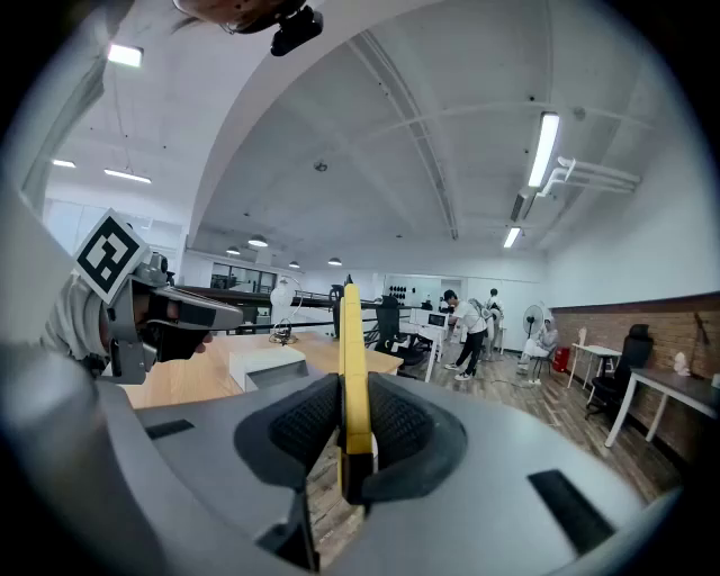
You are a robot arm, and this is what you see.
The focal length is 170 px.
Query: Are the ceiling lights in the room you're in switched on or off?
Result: The ceiling lights are switched on.
Query: What is the distance between the spot at (352, 360) and the box at (264, 362), measured point to point, in centimeters?
Result: ~54 cm
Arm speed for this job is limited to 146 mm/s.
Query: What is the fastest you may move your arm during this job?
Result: I may move my arm at up to 146 mm/s.
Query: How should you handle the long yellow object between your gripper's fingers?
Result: Grip it firmly and move it slowly.
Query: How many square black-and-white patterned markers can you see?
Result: I can see one square black-and-white marker.
